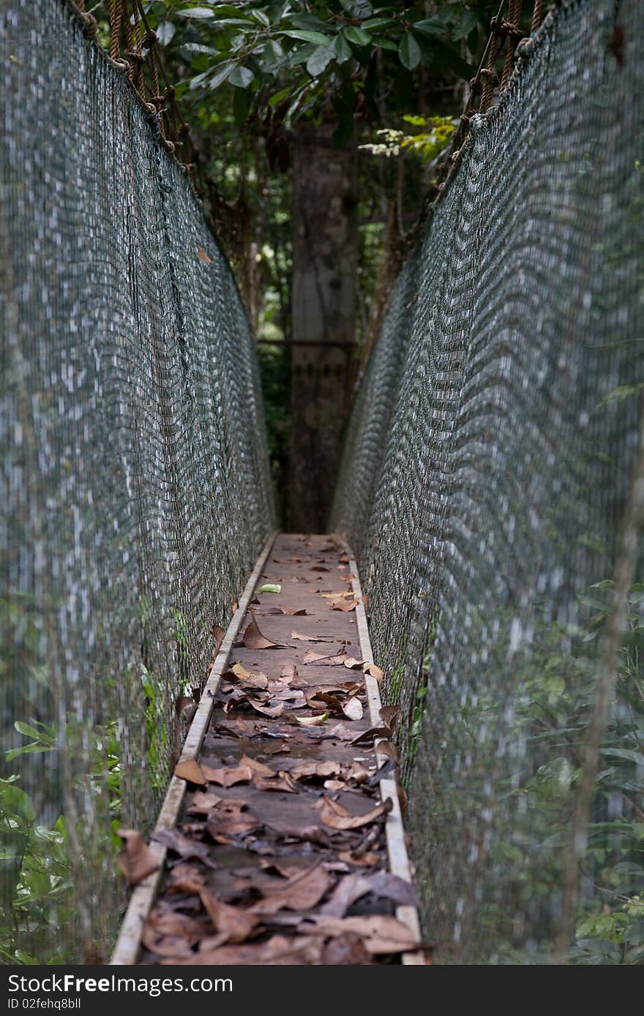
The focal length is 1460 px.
Operator: The brown dead leaf at x=370, y=932: more than 100 centimetres from the lens or not? Return a boolean.
Robot: True
Operator: In the actual world, the point at x=6, y=564 is how far from the brown dead leaf at x=370, y=932?
Robot: 60 centimetres.
Operator: Please report the distance between the lens and the point at x=602, y=391.
Robot: 161 centimetres.
Operator: What depth would a depth sensor at the camera report for the point at x=637, y=88?
Robot: 158 centimetres.
Operator: Give me the range from the camera to the point at x=240, y=856.
Robot: 190 centimetres.
Operator: Tell me the distance from the viewpoint to the point at x=6, y=564.
Robot: 159 centimetres.
